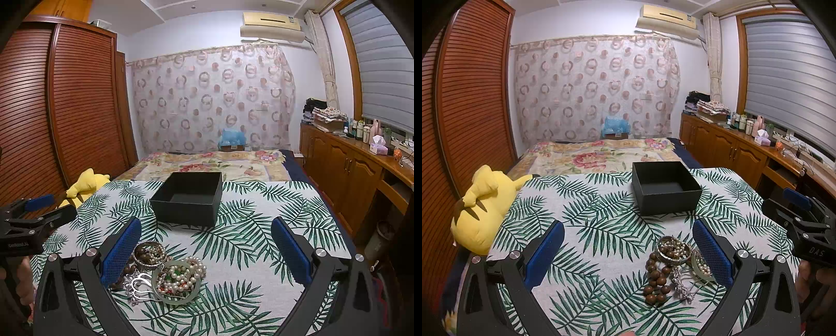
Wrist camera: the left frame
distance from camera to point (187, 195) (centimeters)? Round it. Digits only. 40
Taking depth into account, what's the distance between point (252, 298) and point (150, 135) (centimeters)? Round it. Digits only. 244
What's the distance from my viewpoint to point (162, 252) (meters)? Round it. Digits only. 0.23
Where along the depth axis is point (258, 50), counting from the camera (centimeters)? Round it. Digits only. 156
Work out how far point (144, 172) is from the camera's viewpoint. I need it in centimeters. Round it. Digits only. 122
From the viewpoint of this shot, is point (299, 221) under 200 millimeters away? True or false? false
